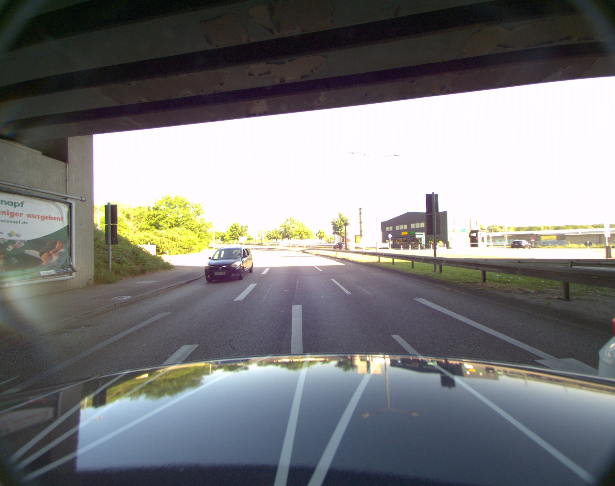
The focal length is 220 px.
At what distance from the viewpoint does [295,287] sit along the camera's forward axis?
8.65 meters

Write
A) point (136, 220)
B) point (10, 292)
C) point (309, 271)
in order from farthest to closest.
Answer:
point (136, 220) → point (309, 271) → point (10, 292)

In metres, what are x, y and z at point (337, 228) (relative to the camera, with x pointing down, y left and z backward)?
(-4.43, -7.54, -56.13)

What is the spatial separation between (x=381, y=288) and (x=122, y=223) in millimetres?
54119

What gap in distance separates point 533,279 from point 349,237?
27276 mm

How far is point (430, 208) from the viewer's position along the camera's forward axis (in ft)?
31.2

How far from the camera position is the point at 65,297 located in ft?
23.2

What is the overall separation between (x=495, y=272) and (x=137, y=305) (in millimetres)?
10539

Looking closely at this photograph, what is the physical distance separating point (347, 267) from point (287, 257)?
15275mm

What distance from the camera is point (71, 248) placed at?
755cm

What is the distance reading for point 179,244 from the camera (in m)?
43.8

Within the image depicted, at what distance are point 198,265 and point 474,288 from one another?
20941 millimetres

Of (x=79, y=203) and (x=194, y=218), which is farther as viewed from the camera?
(x=194, y=218)

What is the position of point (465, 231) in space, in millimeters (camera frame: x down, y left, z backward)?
(-2707, -31163, -42888)

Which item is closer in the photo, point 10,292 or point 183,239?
point 10,292

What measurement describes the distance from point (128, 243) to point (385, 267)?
17.4 metres

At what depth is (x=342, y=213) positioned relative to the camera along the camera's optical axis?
179ft

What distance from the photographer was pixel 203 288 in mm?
9149

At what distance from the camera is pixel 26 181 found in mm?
6507

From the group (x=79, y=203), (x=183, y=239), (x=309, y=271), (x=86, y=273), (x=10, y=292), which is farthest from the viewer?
(x=183, y=239)

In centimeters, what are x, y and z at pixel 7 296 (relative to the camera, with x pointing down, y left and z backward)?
(143, 841, -602)

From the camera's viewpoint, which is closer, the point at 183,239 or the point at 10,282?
the point at 10,282

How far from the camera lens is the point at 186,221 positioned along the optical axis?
168ft
